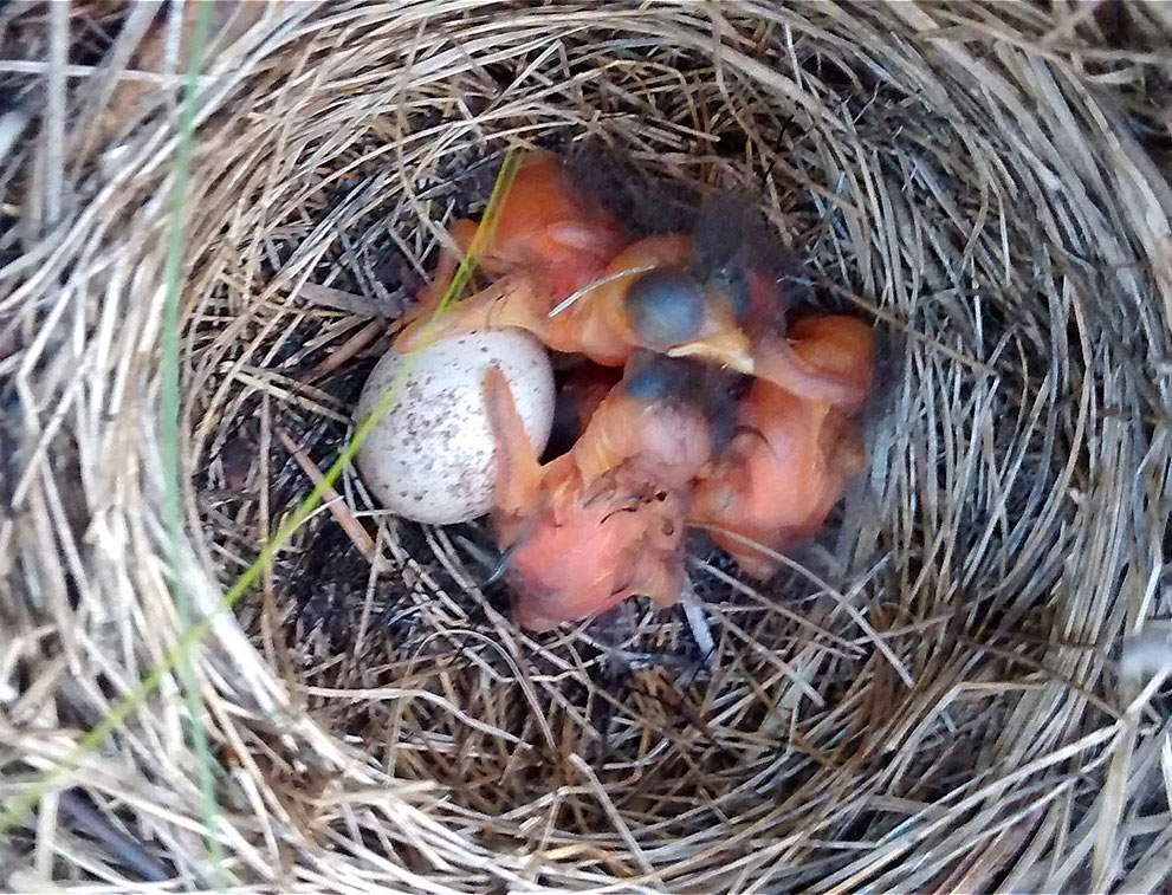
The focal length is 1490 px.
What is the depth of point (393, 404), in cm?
12.7
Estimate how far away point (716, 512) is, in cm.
13.1
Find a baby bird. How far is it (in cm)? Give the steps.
Location: (600, 497)
Opposite edges: (526, 627), (675, 362)
Size in the image = √((675 − 526)² + (627 − 362)²) = 304 px
Real size ≈ 2.6 cm
Distance = focal length × real size / size in the image = 1490 × 2.6 / 304 = 12.7 cm
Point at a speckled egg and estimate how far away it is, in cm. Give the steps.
Location: (449, 423)
Opposite edges: (381, 501), (528, 333)
Size in the image = √((528 − 381)² + (501 − 333)²) = 223 px
Real size ≈ 1.9 cm
Distance = focal length × real size / size in the image = 1490 × 1.9 / 223 = 12.7 cm
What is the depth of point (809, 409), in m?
0.128
